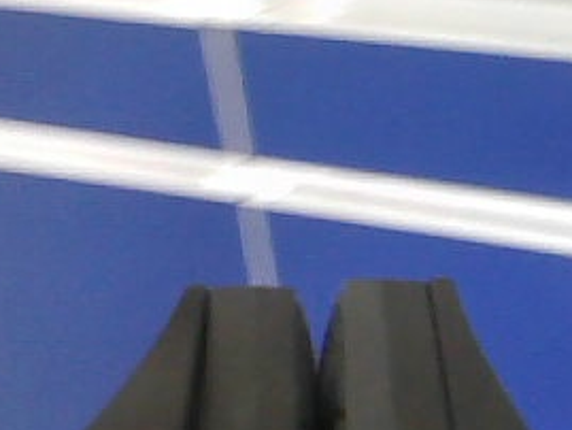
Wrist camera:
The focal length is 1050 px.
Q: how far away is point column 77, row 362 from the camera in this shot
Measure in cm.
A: Depth: 90.2 cm.
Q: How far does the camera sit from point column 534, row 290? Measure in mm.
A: 662 mm or so.
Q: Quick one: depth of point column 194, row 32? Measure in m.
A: It's about 0.620 m away.
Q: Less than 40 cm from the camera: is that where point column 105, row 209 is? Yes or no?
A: no
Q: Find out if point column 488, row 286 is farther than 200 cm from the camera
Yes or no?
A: no
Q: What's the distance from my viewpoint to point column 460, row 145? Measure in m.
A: Somewhere near 0.612 m.
